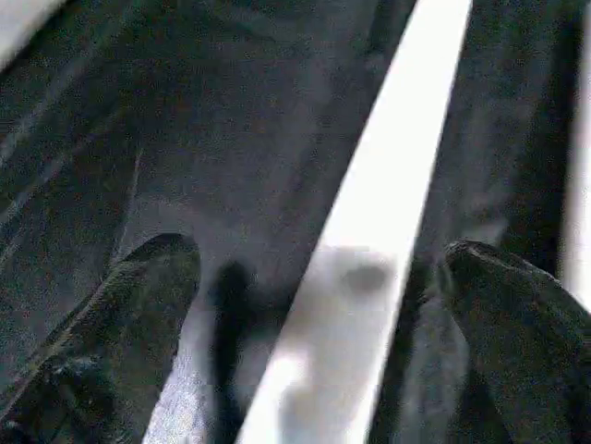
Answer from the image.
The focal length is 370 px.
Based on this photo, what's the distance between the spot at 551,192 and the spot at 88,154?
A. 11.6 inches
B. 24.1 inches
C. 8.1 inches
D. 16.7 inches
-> C
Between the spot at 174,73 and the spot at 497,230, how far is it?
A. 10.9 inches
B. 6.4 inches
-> B
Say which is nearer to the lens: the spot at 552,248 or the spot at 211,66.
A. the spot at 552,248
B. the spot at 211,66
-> A
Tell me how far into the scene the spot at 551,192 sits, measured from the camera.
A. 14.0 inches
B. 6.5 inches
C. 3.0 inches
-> B
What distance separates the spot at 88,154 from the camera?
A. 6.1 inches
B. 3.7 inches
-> A
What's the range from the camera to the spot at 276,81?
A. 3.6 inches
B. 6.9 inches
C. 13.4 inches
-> B
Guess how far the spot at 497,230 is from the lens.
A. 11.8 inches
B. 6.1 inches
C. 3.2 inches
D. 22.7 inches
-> B
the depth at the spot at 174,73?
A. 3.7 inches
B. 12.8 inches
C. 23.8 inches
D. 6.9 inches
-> D
